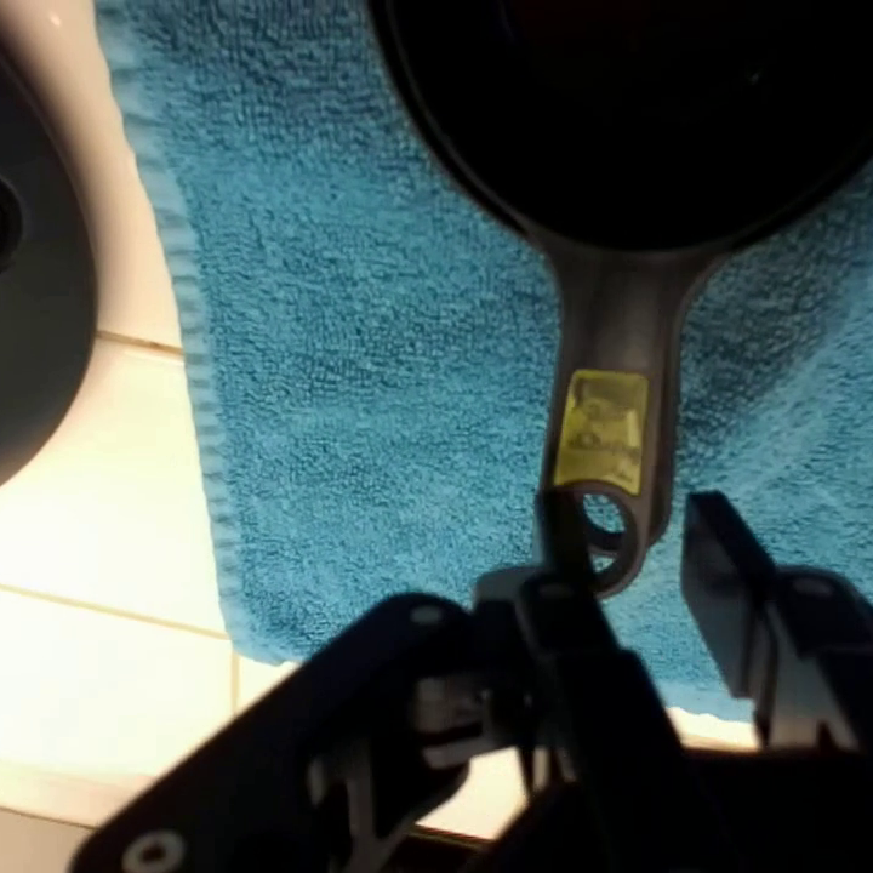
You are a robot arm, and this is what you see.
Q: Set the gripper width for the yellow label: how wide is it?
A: Roughly 1.5 centimetres
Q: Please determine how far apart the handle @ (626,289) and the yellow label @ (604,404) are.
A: Roughly 2.2 centimetres
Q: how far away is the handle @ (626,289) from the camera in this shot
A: Roughly 15.7 centimetres
